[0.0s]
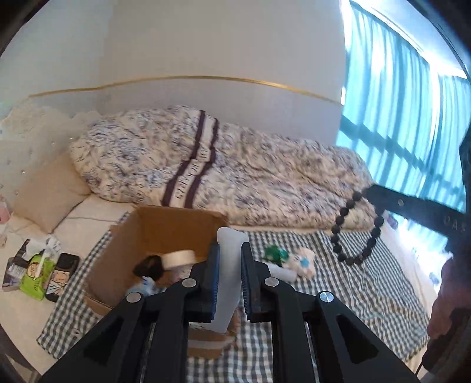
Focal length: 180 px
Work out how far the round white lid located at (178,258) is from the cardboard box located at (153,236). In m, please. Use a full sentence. distance from the round white lid located at (178,258) to the cardboard box located at (153,236) is roughly 0.115m
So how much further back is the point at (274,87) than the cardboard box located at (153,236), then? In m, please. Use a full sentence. The point at (274,87) is farther from the camera than the cardboard box located at (153,236) by 0.632m.
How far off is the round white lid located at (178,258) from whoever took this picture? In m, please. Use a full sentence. The range from the camera to the round white lid located at (178,258) is 0.360m.
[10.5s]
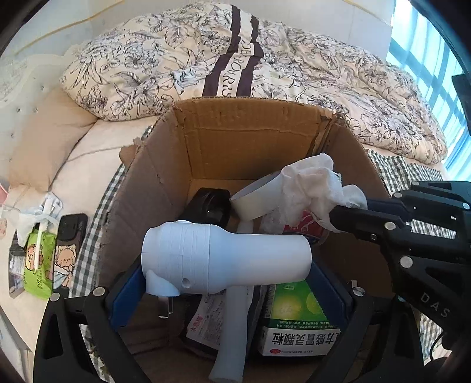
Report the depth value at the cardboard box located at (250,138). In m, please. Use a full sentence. The distance from the camera to the cardboard box located at (250,138) is 0.229m.
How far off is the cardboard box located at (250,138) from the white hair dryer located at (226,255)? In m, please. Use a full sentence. The actual distance between the white hair dryer located at (226,255) and the cardboard box located at (250,138) is close to 0.179m.
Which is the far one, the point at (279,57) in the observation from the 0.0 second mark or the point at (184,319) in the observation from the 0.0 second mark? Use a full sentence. Of the pair the point at (279,57) in the observation from the 0.0 second mark and the point at (184,319) in the observation from the 0.0 second mark, the one farther out is the point at (279,57) in the observation from the 0.0 second mark.
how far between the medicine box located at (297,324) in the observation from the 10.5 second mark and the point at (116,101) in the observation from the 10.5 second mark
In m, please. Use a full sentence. Measured in 3D, the distance from the medicine box located at (297,324) in the observation from the 10.5 second mark to the point at (116,101) in the observation from the 10.5 second mark is 0.630m.
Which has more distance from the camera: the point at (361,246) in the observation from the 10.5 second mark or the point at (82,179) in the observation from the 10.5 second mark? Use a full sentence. Between the point at (82,179) in the observation from the 10.5 second mark and the point at (361,246) in the observation from the 10.5 second mark, the more distant from the lens is the point at (82,179) in the observation from the 10.5 second mark.
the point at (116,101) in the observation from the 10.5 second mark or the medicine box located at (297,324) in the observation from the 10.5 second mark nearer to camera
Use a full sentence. In the comparison between the point at (116,101) in the observation from the 10.5 second mark and the medicine box located at (297,324) in the observation from the 10.5 second mark, the closer to the camera is the medicine box located at (297,324) in the observation from the 10.5 second mark.
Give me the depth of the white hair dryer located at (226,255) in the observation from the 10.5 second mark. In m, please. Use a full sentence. The white hair dryer located at (226,255) in the observation from the 10.5 second mark is at a depth of 0.092m.
